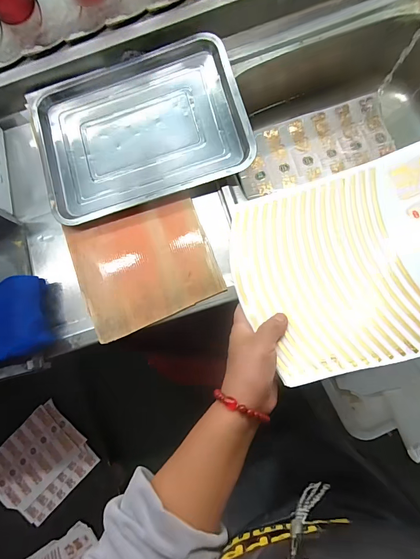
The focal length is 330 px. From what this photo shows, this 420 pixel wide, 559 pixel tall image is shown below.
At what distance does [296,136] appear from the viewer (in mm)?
672

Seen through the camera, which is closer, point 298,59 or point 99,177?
point 99,177

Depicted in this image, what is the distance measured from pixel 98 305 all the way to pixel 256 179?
38.6 centimetres

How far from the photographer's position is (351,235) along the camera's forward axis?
0.418 metres

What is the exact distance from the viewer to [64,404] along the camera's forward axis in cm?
109.2

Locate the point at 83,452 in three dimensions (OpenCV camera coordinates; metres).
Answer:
(-0.416, 0.571, 1.103)

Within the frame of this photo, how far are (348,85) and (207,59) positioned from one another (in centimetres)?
32.5

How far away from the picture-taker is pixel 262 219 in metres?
0.444

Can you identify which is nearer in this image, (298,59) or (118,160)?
(118,160)

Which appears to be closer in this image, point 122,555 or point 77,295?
point 122,555

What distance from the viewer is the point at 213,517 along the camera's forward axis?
0.993 ft

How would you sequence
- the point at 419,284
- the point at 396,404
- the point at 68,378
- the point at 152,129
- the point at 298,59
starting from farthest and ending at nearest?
1. the point at 68,378
2. the point at 396,404
3. the point at 298,59
4. the point at 152,129
5. the point at 419,284

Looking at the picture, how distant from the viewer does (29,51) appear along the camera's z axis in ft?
1.920

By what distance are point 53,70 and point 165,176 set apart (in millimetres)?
285

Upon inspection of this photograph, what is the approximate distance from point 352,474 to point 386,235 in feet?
1.140

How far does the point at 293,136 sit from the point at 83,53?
16.29 inches

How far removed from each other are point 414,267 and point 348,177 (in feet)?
0.472

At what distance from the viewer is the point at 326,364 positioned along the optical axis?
0.345m

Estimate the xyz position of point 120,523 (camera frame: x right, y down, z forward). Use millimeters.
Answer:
(-73, 199, 272)

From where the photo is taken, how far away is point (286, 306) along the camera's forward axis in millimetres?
386

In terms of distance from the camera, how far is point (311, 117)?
67.2 centimetres

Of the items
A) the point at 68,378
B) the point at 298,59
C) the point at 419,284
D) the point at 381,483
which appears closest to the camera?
the point at 419,284

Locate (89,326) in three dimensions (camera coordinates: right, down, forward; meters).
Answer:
(-0.201, 0.079, 0.557)
